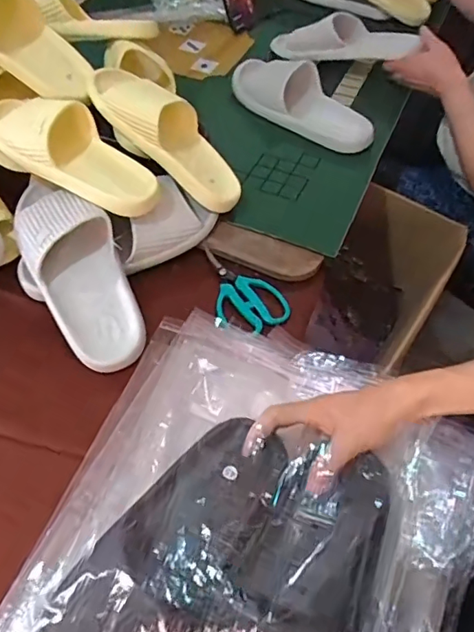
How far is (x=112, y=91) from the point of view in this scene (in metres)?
0.654

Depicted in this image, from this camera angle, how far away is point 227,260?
0.685 m

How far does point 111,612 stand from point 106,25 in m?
0.758

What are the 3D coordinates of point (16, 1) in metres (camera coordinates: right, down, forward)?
(-0.292, -0.417, 0.641)

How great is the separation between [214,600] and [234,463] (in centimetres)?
12.5

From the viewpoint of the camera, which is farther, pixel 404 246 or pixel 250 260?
pixel 404 246

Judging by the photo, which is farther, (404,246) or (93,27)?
(404,246)

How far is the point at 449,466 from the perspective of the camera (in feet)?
1.676

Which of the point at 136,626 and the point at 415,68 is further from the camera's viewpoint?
the point at 415,68

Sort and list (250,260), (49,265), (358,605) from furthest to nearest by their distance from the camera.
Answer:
(250,260)
(49,265)
(358,605)

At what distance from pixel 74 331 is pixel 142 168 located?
222 millimetres

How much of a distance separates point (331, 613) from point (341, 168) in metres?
0.662

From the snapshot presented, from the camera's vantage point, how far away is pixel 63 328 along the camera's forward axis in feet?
1.982

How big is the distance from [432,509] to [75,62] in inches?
27.42

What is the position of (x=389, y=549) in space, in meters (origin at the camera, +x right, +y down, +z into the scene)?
(0.127, 0.193, 0.456)

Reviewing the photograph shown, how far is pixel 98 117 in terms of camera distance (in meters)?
0.670

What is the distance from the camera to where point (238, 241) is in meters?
0.700

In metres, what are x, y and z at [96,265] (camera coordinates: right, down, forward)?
(-0.170, -0.063, 0.614)

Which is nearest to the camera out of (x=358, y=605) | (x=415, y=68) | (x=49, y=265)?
(x=358, y=605)

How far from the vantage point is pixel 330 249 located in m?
0.932

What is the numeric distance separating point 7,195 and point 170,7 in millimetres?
588

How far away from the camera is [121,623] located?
0.390m

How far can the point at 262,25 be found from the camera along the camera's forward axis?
1107 millimetres
